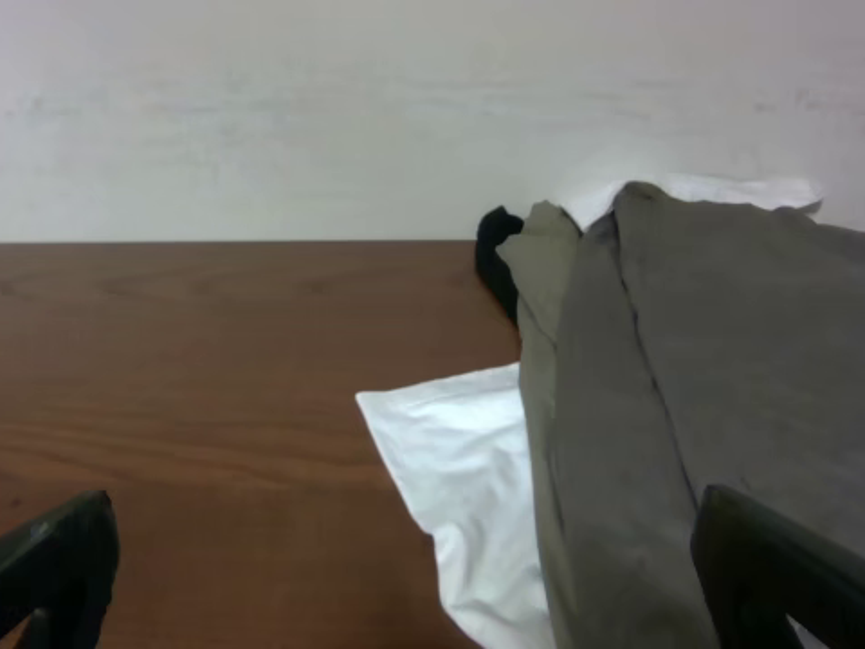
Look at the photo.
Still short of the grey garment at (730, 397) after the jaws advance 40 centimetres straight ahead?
no
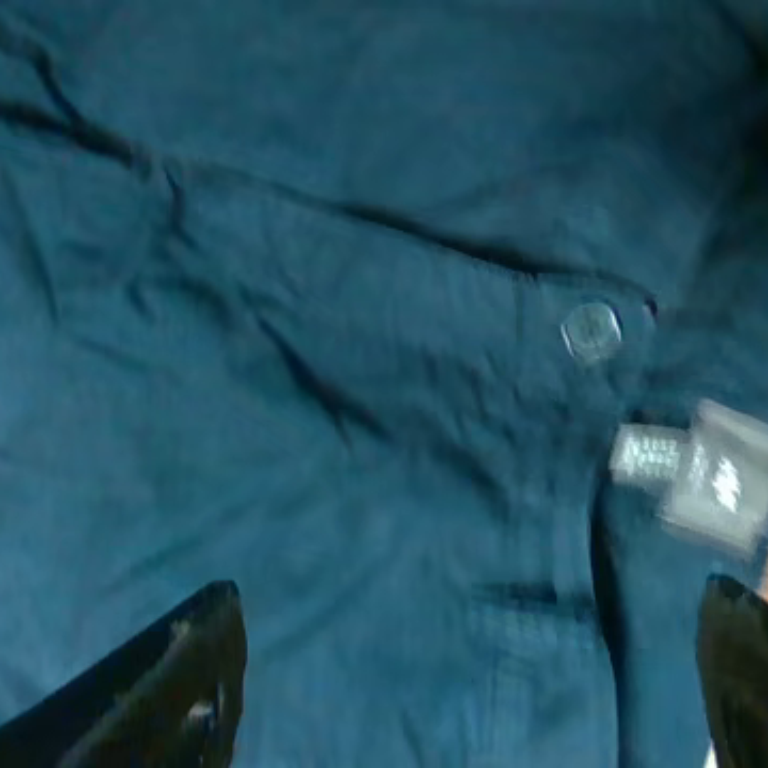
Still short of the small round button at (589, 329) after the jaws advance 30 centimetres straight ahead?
no
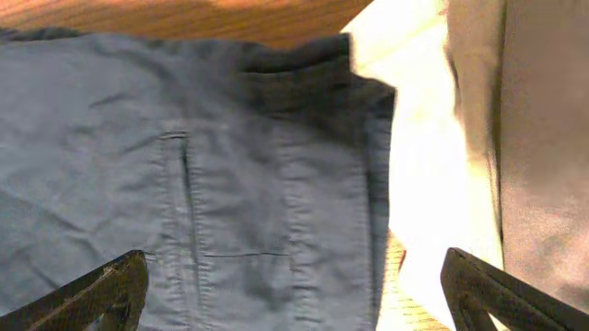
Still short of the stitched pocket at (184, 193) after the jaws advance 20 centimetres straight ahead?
no
